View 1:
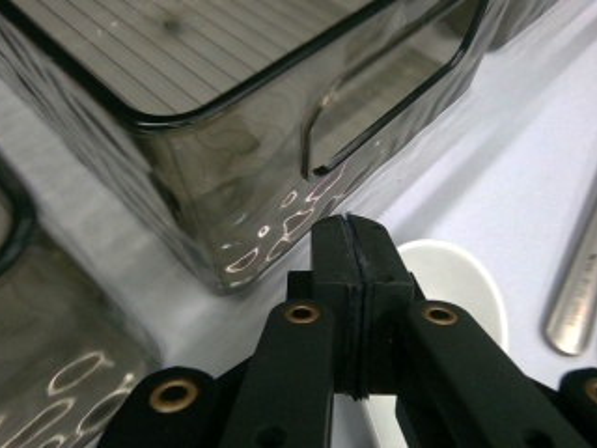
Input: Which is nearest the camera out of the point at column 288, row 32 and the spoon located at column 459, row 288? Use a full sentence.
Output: Measured from the camera, the closer of the point at column 288, row 32 and the spoon located at column 459, row 288 is the spoon located at column 459, row 288.
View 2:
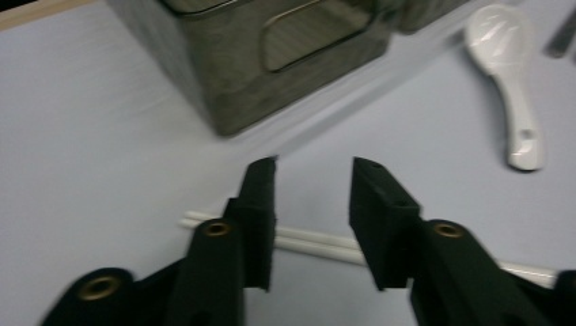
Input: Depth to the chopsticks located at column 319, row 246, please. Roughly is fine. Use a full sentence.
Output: The scene depth at the chopsticks located at column 319, row 246 is 0.15 meters.
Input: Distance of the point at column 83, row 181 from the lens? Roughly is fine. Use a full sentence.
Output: The range from the camera to the point at column 83, row 181 is 0.17 meters.
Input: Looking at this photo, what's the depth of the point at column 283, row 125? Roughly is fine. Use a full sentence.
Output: The point at column 283, row 125 sits 0.19 meters from the camera.
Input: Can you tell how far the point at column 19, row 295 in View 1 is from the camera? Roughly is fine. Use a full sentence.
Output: The scene depth at the point at column 19, row 295 in View 1 is 0.06 meters.
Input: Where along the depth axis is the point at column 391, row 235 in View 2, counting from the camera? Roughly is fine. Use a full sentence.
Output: The point at column 391, row 235 in View 2 has a depth from the camera of 0.08 meters.
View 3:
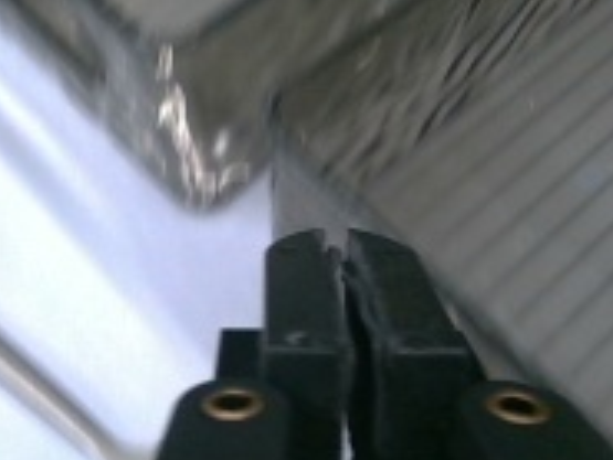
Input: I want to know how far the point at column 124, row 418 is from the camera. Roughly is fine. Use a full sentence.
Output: The point at column 124, row 418 sits 0.19 meters from the camera.
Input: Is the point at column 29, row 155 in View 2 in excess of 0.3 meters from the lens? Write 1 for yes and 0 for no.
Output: 0
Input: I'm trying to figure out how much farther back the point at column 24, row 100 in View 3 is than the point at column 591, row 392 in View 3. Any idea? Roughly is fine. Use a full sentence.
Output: The additional distance from the camera to the point at column 24, row 100 in View 3, beyond the point at column 591, row 392 in View 3, is 0.04 meters.
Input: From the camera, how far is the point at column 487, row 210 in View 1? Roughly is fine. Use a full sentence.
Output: Measured from the camera, the point at column 487, row 210 in View 1 is 0.15 meters away.
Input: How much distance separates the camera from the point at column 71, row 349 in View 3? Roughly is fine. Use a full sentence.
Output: The scene depth at the point at column 71, row 349 in View 3 is 0.20 meters.
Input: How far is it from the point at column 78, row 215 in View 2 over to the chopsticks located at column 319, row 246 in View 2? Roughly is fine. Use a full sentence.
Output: The actual distance between the point at column 78, row 215 in View 2 and the chopsticks located at column 319, row 246 in View 2 is close to 0.13 meters.
